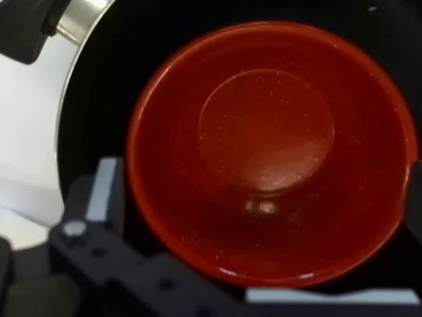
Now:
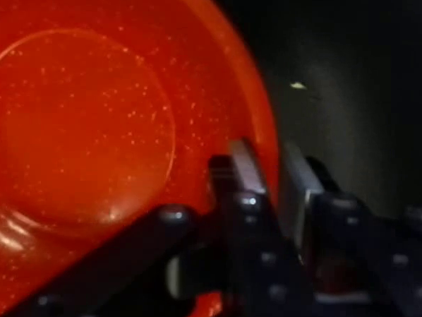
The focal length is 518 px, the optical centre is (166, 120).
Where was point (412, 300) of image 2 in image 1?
on the gripper
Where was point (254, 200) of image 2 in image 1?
on the gripper
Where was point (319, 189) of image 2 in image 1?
on the gripper
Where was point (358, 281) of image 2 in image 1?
on the gripper
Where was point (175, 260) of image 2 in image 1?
on the gripper
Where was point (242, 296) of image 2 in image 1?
on the gripper
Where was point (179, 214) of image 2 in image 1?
on the gripper
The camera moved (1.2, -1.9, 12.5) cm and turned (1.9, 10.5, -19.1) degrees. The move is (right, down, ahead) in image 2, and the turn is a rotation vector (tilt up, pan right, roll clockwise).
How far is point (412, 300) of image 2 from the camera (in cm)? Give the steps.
Match in image 1: it moves with the camera, so can't triangulate
Depth by eye ≈ 8.9 cm
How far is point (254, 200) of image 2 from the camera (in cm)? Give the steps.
Match in image 1: it moves with the camera, so can't triangulate
Depth by eye ≈ 12.7 cm
